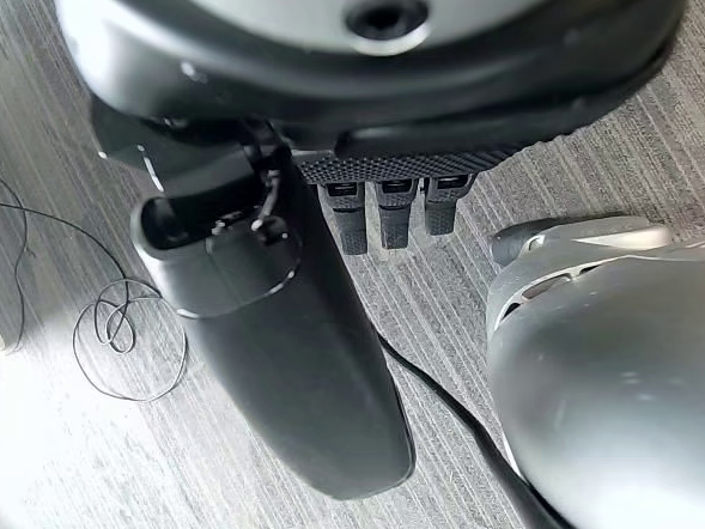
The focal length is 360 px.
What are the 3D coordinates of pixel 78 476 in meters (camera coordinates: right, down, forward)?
(-0.895, 0.694, 1.133)

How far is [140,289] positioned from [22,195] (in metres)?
0.533

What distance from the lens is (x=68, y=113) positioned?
0.883 m

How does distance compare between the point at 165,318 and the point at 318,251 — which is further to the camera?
the point at 165,318

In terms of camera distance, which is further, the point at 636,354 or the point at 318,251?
the point at 636,354

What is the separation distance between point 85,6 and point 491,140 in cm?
5.8

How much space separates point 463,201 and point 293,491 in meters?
0.689

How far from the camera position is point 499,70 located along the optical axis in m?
0.045

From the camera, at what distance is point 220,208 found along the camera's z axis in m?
0.062

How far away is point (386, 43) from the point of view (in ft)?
0.140

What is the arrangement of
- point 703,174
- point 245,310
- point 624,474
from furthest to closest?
point 703,174 > point 624,474 > point 245,310

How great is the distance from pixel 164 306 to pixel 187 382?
0.618ft

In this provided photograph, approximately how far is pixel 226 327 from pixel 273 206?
2.4 centimetres

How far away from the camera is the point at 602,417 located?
14.6 centimetres

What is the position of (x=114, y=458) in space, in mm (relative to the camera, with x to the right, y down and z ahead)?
(-702, 574, 1031)

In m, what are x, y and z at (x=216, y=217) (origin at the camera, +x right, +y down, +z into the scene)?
(-0.023, -0.008, 0.062)

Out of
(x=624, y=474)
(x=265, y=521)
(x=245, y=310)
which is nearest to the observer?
(x=245, y=310)

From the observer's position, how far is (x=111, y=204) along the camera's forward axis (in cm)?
85.6

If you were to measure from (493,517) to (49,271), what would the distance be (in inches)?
50.14

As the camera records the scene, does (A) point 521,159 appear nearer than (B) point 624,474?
No

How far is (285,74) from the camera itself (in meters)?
0.045

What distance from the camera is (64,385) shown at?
109.8 cm

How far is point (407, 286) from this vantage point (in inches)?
24.11
